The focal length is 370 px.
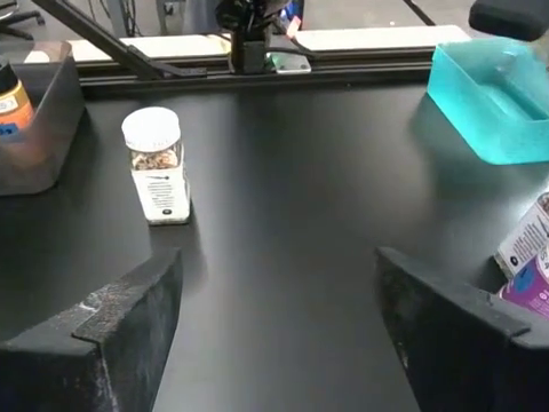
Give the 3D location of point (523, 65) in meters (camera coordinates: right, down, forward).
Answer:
(0.329, -0.186, 0.509)

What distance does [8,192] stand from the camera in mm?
367

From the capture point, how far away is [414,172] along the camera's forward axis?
1.404ft

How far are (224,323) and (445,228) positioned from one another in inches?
9.17

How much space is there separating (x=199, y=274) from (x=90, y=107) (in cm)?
31.3

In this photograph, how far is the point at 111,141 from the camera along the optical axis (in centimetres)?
44.3

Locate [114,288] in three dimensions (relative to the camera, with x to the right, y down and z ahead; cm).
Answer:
(-3.3, 1.7, 7.5)

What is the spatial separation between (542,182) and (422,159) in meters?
0.128

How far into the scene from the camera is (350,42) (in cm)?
61.4

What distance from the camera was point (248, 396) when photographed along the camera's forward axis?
0.863 ft

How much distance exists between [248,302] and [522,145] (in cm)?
34.3

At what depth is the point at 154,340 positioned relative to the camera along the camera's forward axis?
0.257 ft

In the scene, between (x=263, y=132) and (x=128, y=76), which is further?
(x=128, y=76)

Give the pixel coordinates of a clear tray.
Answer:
(47, 136)

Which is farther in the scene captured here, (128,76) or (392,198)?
(128,76)

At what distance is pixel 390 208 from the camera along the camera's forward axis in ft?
1.279

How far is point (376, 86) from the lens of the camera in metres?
0.550

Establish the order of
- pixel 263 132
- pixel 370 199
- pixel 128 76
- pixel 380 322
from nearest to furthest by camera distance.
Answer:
1. pixel 380 322
2. pixel 370 199
3. pixel 263 132
4. pixel 128 76
